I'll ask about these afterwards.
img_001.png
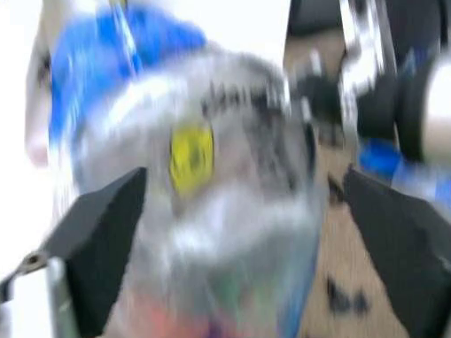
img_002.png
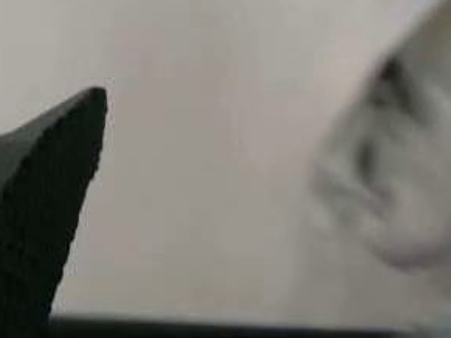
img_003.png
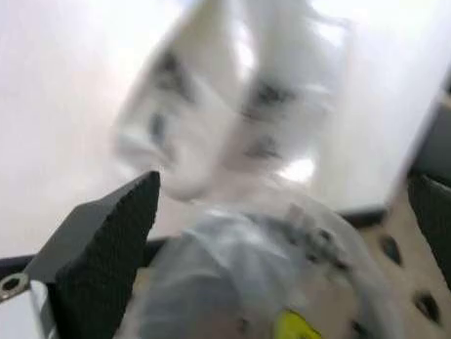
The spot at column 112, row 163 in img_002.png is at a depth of 51.8 centimeters.
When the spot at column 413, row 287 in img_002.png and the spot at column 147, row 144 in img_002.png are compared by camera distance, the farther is the spot at column 413, row 287 in img_002.png.
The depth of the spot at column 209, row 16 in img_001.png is 57.1 centimeters.
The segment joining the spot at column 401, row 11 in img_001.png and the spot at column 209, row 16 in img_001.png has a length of 45.9 centimeters.
